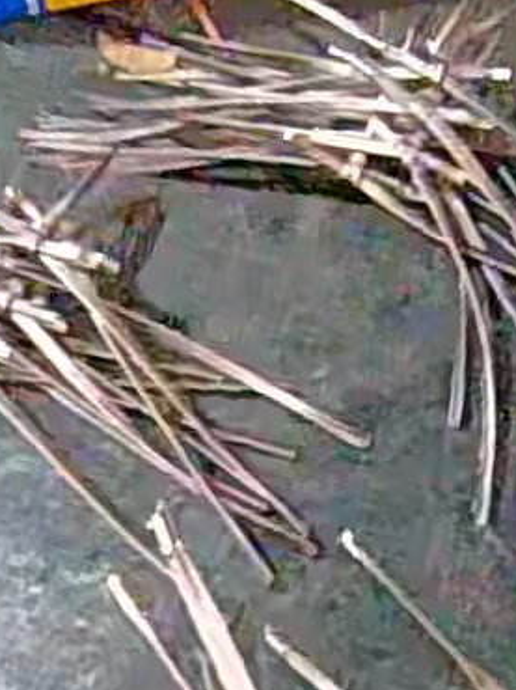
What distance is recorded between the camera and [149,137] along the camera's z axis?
74.6 cm

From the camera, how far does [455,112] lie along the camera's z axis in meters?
0.671

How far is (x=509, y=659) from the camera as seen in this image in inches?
23.39

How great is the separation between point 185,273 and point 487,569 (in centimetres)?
20.8

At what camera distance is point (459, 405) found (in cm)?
64.2

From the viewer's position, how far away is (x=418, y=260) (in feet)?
2.251

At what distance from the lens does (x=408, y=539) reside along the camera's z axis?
24.22 inches

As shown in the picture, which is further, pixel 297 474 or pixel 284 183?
pixel 284 183

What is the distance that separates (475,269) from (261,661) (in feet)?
0.720

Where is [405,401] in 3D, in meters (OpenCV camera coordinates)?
(0.070, 0.027, 0.643)

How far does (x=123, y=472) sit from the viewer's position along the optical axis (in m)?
0.632

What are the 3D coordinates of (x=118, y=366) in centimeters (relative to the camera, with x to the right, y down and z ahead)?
(-6.7, 1.0, 62.8)

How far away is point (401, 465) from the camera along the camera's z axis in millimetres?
630

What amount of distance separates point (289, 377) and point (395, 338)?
57 mm

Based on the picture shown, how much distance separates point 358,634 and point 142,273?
21.0 centimetres

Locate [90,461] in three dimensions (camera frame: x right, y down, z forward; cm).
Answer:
(-8.1, 5.6, 63.5)

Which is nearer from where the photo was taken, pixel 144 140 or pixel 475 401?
pixel 475 401

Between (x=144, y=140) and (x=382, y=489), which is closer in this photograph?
(x=382, y=489)

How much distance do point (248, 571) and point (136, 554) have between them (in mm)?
51

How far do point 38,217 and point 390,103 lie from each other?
194 millimetres

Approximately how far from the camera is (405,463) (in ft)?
2.070
